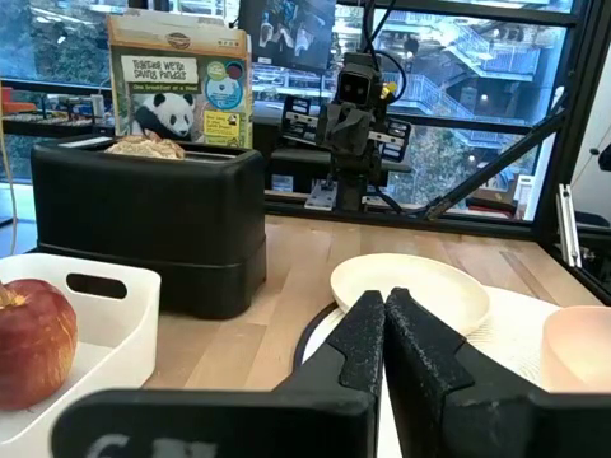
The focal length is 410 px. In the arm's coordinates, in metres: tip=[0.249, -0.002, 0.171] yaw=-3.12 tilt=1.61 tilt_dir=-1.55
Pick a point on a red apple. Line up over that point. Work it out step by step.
Red apple: at (9, 325)
Spot straight below the gripper: below the image
Error right in the image ≈ -0.213 m
Error up in the image ≈ 0.134 m
Image right, in the arm's axes = (cos(yaw), sin(yaw)) = (cos(-3.12), sin(-3.12)) = (-1.000, -0.022)
Image up, in the arm's axes = (-sin(yaw), cos(yaw)) = (0.022, -1.000)
Move = error right × image right + error up × image up = -0.213 × (-1.000, -0.022) + 0.134 × (0.022, -1.000) = (0.216, -0.129) m
Target = tip + move = (0.249, -0.002) + (0.216, -0.129) = (0.465, -0.131) m
Distance to move = √(0.216² + (-0.129)²) = 0.252 m
Lined up before moving (within 0.02 m)? 0.252 ≥ 0.02, so no
